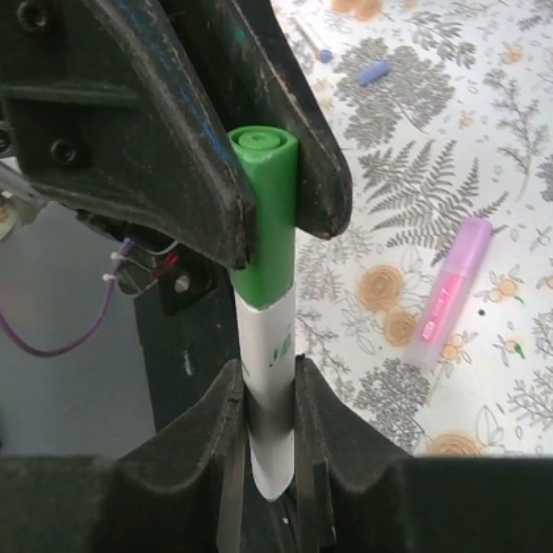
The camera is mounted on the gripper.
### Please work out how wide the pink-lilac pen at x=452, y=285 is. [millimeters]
25 millimeters.

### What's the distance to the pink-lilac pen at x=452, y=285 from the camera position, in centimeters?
36.9 centimeters.

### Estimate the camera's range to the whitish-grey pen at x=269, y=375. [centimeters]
11.4 centimeters.

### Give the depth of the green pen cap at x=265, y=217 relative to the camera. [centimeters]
8.7 centimeters.

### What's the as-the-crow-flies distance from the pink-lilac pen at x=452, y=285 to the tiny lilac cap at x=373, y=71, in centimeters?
25.5 centimeters.

